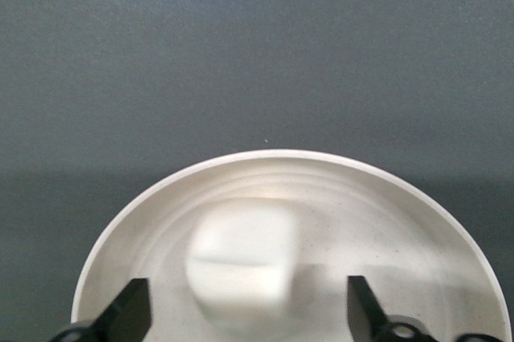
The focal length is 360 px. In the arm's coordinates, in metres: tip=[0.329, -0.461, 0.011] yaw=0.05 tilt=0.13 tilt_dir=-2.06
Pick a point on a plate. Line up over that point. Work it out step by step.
Plate: pixel (368, 225)
Where the gripper would land: (249, 302)
Error right in the picture ≈ 0.055 m
Error up in the picture ≈ 0.033 m
Picture right, in the arm's axes = (cos(yaw), sin(yaw)) = (cos(0.05), sin(0.05)) = (0.999, 0.050)
Picture up, in the arm's axes = (-sin(yaw), cos(yaw)) = (-0.050, 0.999)
Move = error right · picture right + error up · picture up = 0.055 · (0.999, 0.050) + 0.033 · (-0.050, 0.999) = (0.053, 0.036) m
Target = tip + move = (0.329, -0.461) + (0.053, 0.036) = (0.382, -0.425) m
Distance to move = √(0.053² + 0.036²) = 0.064 m
Lined up already (within 0.02 m)? 0.064 ≥ 0.02, so no
